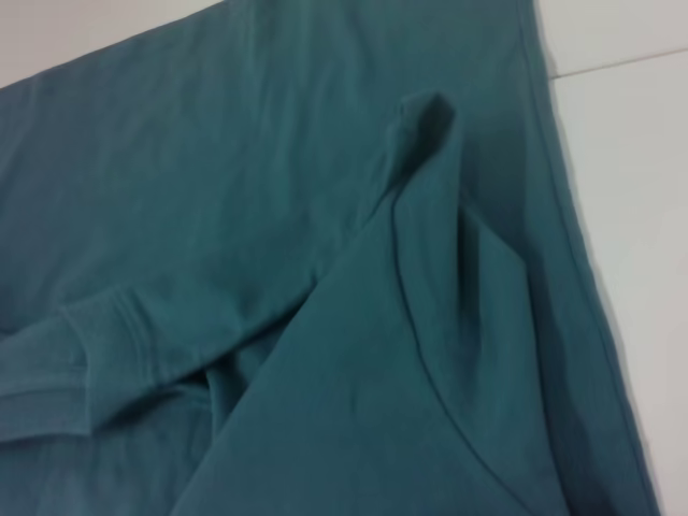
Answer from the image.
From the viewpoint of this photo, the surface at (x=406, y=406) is 23.4 cm away.
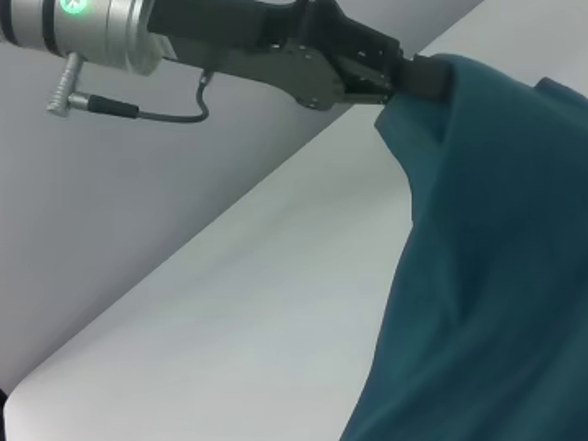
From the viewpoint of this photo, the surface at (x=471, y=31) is 78.5 cm away.
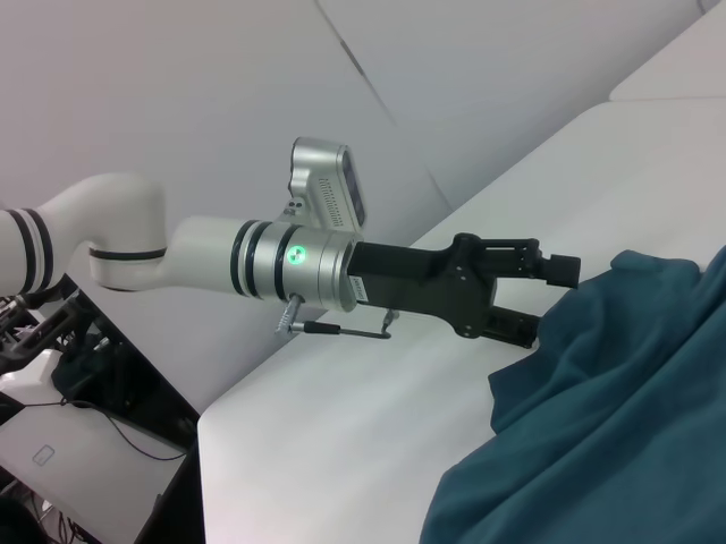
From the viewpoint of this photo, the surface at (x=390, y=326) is 66.8 cm away.
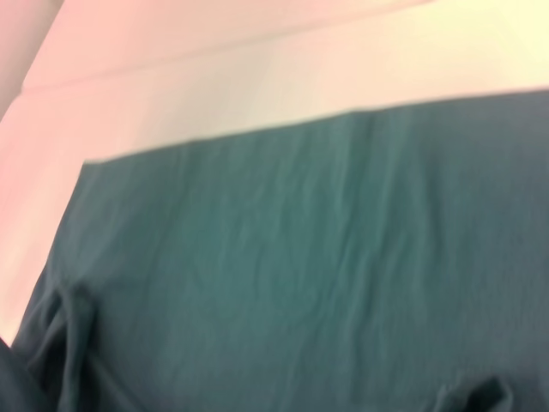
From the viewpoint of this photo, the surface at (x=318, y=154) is 40.9 cm away.
